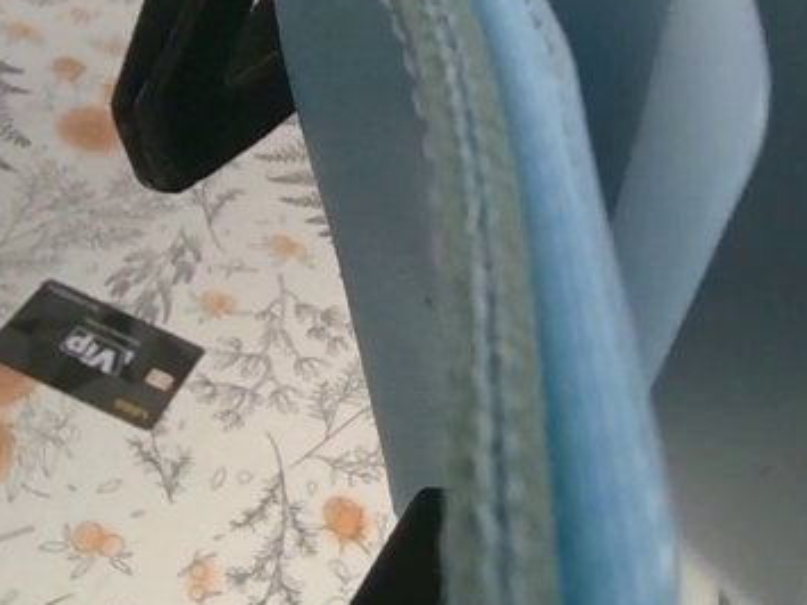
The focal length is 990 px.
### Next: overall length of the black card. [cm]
8.4 centimeters

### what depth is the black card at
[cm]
46.1 centimeters

